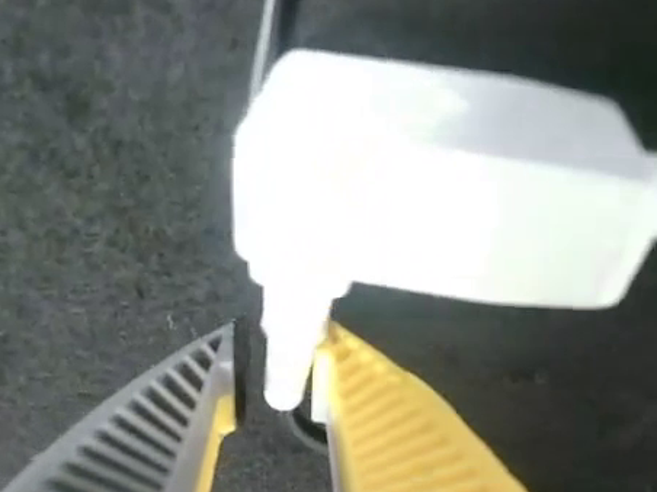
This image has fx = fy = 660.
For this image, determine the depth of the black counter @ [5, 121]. Looking through the camera, the black counter @ [5, 121] is about 10.3 centimetres away.
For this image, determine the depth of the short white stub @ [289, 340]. Looking through the camera, the short white stub @ [289, 340] is about 10.6 centimetres away.
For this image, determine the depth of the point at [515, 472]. Looking through the camera, the point at [515, 472] is about 15.6 centimetres away.
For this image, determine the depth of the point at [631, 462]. Looking through the camera, the point at [631, 462] is about 15.2 centimetres away.
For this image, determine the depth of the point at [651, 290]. Looking through the camera, the point at [651, 290] is about 12.2 centimetres away.
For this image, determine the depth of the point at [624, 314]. Looking through the camera, the point at [624, 314] is about 12.5 centimetres away.
